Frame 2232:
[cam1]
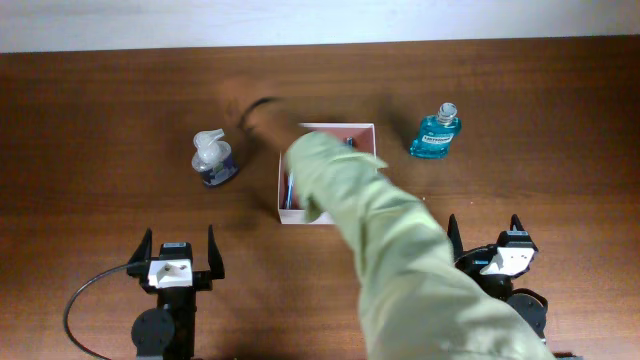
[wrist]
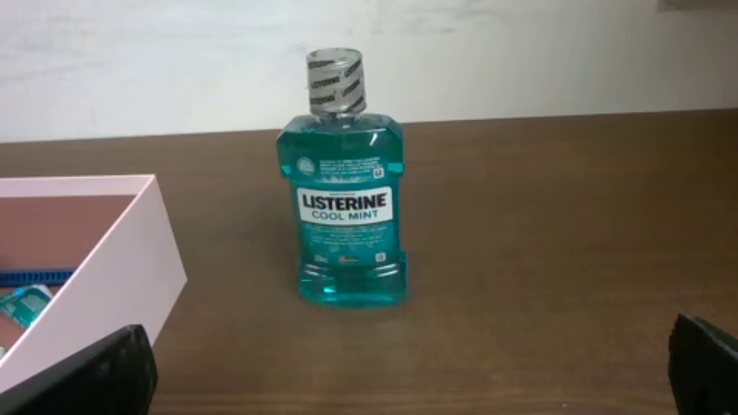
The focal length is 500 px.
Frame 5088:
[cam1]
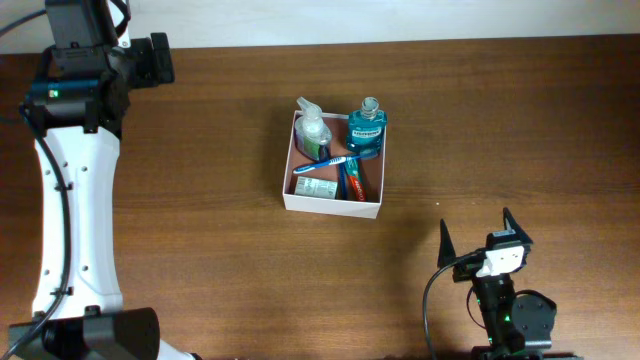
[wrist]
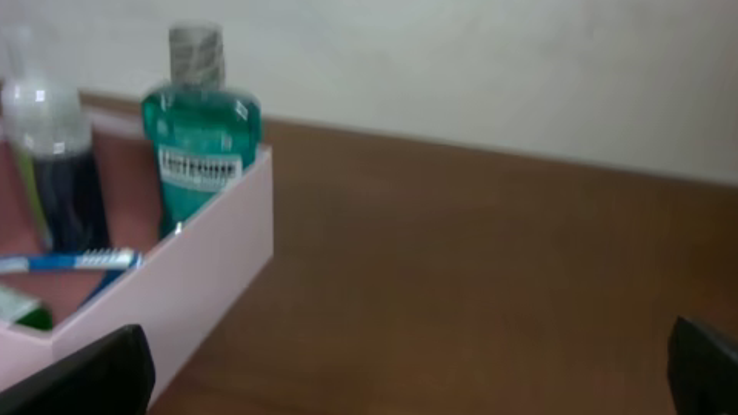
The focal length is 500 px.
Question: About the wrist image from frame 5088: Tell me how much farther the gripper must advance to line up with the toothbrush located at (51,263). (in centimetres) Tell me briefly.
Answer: The approach depth from the fingertips to the toothbrush located at (51,263) is about 21.1 cm.

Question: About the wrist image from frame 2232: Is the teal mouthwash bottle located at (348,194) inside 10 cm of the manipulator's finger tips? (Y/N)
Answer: N.

